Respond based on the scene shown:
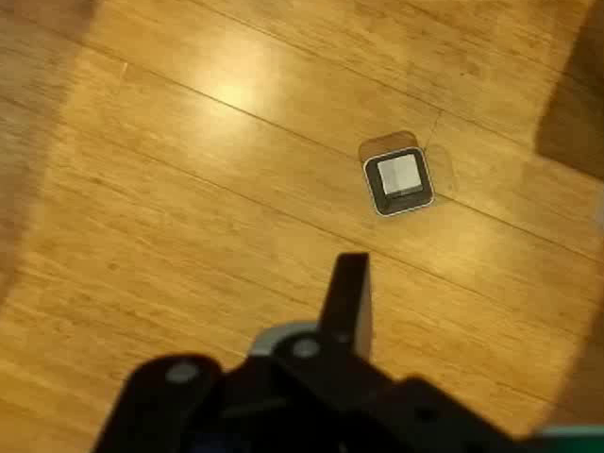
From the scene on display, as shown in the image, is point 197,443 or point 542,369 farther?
point 542,369

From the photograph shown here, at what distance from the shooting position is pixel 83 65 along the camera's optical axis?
4.126 feet

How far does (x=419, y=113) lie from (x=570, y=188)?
0.294 metres

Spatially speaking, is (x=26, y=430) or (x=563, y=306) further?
(x=26, y=430)

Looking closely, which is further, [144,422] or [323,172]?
[323,172]

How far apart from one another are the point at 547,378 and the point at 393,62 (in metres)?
0.628

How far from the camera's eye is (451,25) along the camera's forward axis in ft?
3.733

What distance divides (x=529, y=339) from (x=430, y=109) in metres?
0.446

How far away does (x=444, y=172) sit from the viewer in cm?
117.9

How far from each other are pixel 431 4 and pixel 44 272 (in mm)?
828

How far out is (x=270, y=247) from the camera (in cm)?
125.5

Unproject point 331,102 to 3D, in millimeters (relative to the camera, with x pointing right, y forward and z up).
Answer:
(53, 1194, 214)

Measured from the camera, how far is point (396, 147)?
1.183m

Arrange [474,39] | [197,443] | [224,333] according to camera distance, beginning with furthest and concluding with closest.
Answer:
[224,333] > [474,39] > [197,443]

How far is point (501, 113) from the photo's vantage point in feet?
3.761

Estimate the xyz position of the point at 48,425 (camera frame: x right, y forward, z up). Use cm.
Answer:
(-45.3, 138.7, -36.2)

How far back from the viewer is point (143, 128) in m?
1.259

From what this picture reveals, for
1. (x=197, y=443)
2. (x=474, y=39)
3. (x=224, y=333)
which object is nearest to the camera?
(x=197, y=443)

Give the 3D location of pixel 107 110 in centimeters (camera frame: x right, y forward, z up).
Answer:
(-32.7, 126.4, 20.0)

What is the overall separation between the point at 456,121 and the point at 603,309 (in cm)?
42.7

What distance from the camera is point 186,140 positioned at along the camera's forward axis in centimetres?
124.9

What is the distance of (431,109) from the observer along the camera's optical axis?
3.827 ft

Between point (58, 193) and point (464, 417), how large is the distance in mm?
1293
